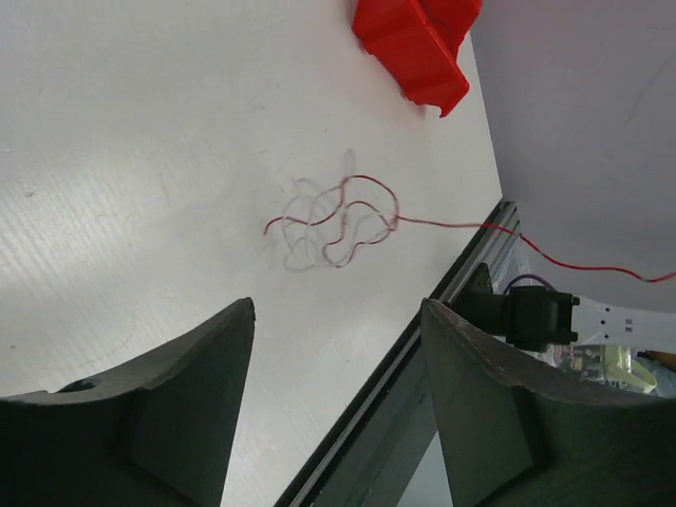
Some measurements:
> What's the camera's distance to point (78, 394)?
66 millimetres.
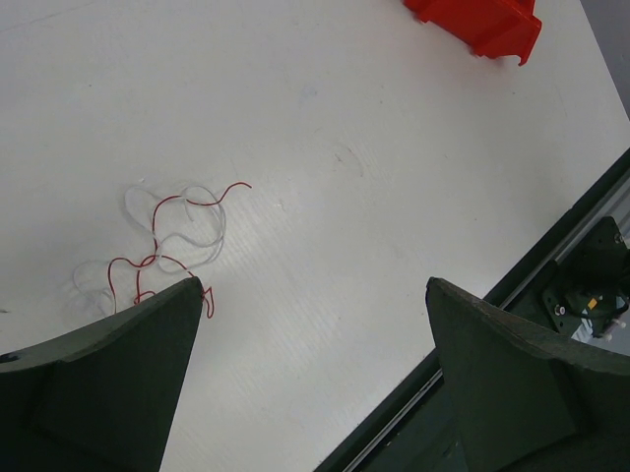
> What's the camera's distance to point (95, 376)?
78 millimetres.
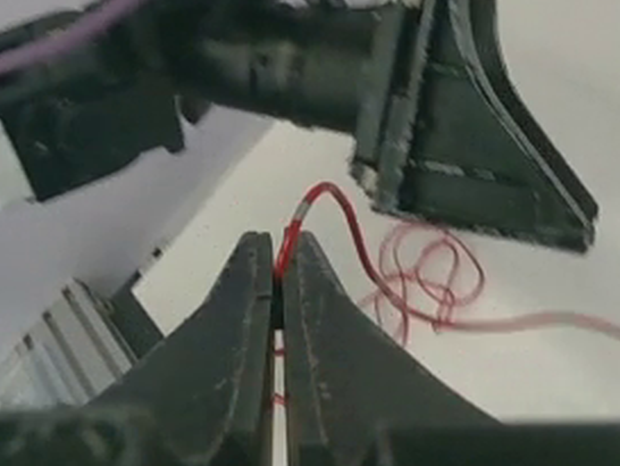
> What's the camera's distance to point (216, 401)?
81 millimetres.
